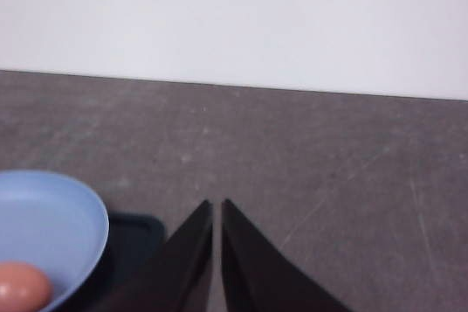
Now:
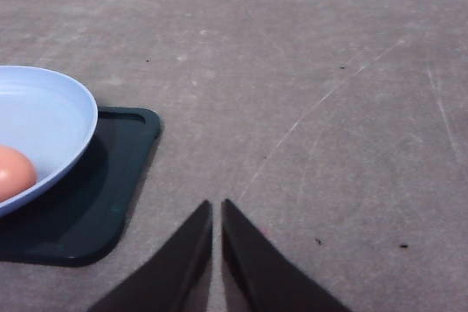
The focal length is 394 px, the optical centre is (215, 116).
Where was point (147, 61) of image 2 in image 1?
[154, 161]
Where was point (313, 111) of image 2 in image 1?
[305, 223]
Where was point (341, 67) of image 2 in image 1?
[332, 175]
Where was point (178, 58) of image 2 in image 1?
[182, 158]
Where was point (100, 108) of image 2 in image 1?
[111, 215]
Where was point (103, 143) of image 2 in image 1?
[111, 253]
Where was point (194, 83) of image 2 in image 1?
[196, 187]
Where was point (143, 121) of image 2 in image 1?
[149, 230]
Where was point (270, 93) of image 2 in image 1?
[266, 202]
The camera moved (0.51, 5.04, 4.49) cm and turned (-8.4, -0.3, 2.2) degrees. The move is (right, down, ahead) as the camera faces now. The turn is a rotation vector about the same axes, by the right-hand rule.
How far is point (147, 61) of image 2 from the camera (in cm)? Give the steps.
In image 1: (154, 161)
Lens distortion: small
With the camera's turn undone = (154, 161) rotated by (8.4, 0.3, -2.2) degrees = (157, 105)
Parallax in y = 105 - 61 = 44 px
Pixels from centre = 105 - 116 = -11 px
Depth = (focal length · move down - pixels from centre · move ahead) / parallax = (394 · 5.04 - (-11) · 4.49) / 44 = (1985.76 - (-49.39)) / 44 = 2035.15 / 44 = 46.3 cm
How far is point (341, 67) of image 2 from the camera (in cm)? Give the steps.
In image 1: (332, 175)
Lens distortion: small
With the camera's turn undone = (332, 175) rotated by (8.4, 0.3, -2.2) degrees = (334, 112)
Parallax in y = 112 - 67 = 45 px
Pixels from centre = 112 - 116 = -4 px
Depth = (focal length · move down - pixels from centre · move ahead) / parallax = (394 · 5.04 - (-4) · 4.49) / 45 = (1985.76 - (-17.96)) / 45 = 2003.72 / 45 = 44.5 cm
